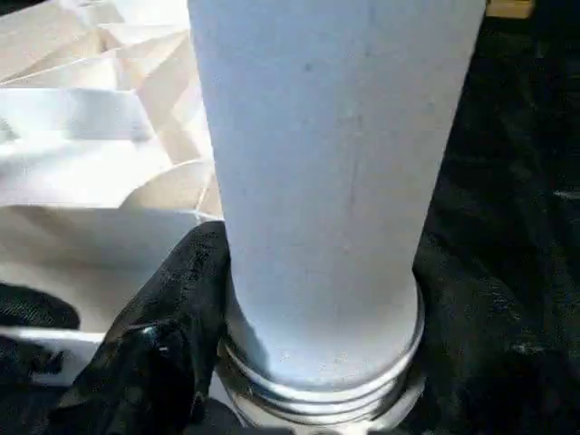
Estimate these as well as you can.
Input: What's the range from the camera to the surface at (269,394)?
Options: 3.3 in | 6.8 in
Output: 3.3 in
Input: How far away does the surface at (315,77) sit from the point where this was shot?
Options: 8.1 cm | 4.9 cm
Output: 4.9 cm
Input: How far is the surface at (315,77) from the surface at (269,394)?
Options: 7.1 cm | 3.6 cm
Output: 7.1 cm
